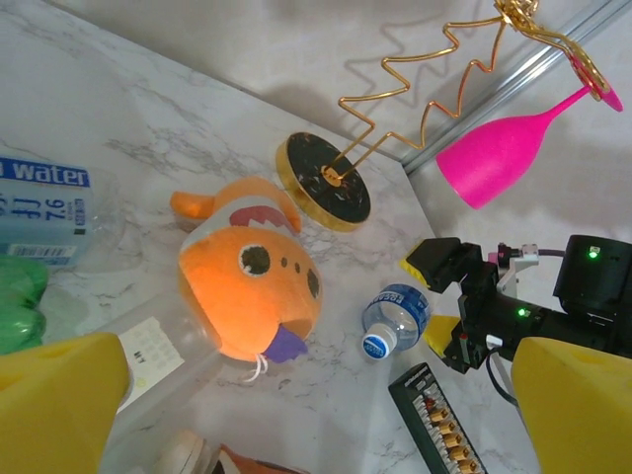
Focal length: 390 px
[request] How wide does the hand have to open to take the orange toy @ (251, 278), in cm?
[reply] About 9.5 cm across.
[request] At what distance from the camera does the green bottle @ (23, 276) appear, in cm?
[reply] I'd estimate 19.3 cm.
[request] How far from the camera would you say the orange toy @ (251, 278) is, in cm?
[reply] The camera is 25.0 cm from the orange toy @ (251, 278).
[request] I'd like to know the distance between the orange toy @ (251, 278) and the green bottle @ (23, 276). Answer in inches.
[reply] I get 4.8 in.
